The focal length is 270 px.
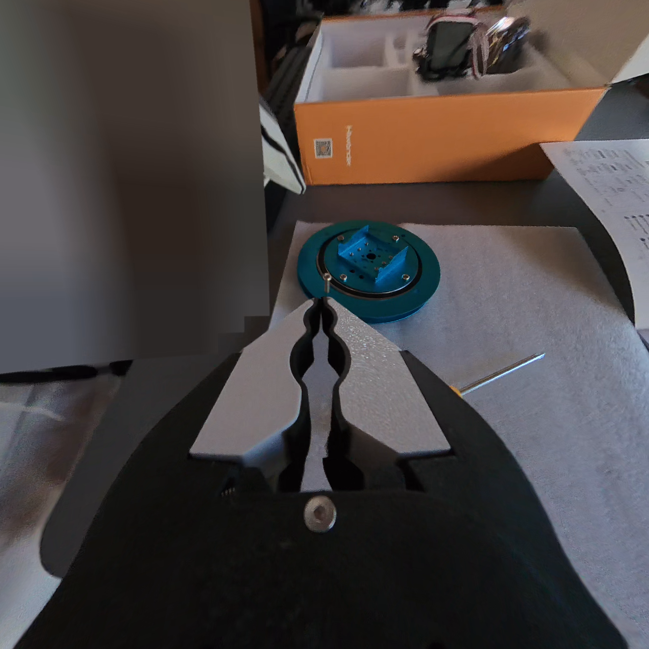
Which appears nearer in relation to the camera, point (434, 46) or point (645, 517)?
point (645, 517)

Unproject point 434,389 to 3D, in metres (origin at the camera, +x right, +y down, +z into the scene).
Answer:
(0.033, 0.019, 0.081)

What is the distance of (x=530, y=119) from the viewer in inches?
10.50

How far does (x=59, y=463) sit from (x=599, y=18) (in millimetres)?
624

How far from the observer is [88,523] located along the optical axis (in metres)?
0.166

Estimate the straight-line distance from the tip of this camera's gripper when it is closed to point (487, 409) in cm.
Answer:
13.3

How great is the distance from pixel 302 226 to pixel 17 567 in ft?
1.057

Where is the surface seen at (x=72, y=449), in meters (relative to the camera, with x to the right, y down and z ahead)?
(-0.188, 0.093, 0.204)

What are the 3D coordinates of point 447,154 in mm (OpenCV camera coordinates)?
(135, -187, 300)

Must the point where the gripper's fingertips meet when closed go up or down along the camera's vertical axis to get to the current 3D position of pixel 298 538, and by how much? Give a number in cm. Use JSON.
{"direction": "down", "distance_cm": 5.0}

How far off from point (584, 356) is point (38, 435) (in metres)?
0.411

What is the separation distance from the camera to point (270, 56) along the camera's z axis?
1.513 m

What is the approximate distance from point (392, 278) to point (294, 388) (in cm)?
16.7

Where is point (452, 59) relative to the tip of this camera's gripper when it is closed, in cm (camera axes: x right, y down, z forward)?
(14.6, -28.6, 15.4)

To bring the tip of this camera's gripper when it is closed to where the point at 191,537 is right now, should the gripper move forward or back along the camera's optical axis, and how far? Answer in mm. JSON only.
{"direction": "back", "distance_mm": 106}

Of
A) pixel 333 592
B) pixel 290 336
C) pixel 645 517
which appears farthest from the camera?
pixel 645 517

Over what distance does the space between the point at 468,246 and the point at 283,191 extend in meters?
0.219

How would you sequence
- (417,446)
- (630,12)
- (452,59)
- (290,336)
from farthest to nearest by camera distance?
(452,59)
(630,12)
(290,336)
(417,446)

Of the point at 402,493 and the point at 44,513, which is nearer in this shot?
the point at 402,493

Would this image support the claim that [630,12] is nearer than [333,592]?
No

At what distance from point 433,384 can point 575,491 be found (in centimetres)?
14.8

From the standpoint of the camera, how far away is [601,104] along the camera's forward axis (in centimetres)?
40.0

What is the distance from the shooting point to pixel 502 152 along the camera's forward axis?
0.293 meters

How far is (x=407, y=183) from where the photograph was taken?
1.092ft

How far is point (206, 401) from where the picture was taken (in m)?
0.078

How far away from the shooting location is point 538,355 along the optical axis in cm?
19.3

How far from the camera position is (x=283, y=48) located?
1524 millimetres
